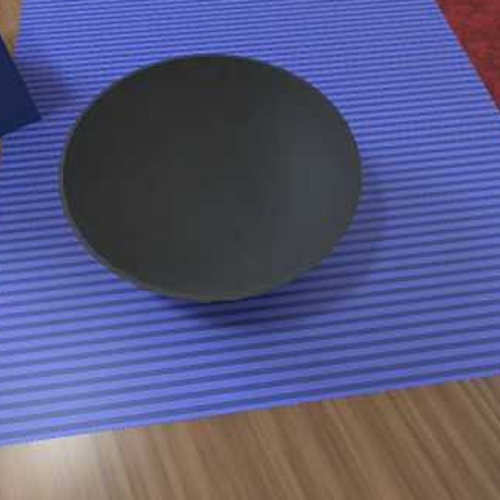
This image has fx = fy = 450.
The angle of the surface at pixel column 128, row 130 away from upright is 40 deg.
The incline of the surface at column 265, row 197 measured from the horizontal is 5 deg.
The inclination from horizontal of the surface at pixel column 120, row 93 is 71 deg.
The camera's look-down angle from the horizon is 64 deg.
